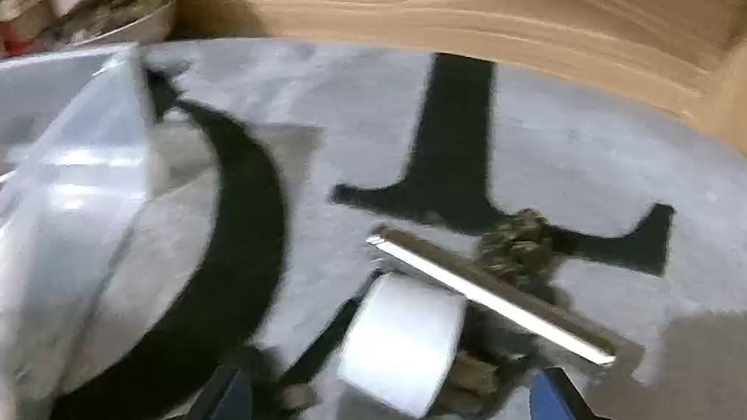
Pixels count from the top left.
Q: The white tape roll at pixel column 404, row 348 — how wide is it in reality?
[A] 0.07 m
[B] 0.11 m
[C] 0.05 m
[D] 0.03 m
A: [D]
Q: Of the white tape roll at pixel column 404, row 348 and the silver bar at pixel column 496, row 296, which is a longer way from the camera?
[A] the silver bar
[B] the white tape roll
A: [A]
